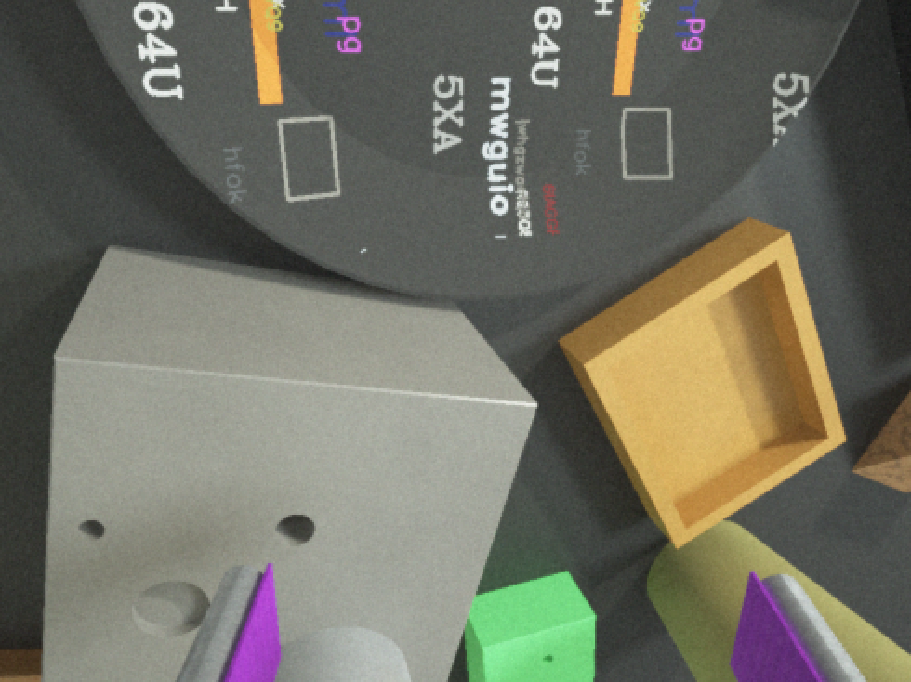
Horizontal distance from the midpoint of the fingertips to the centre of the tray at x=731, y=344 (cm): 14
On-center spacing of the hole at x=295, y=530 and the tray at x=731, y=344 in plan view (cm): 16
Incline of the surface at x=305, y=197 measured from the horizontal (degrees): 25
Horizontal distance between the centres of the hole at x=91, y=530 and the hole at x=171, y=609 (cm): 3
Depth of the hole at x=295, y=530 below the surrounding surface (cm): 1
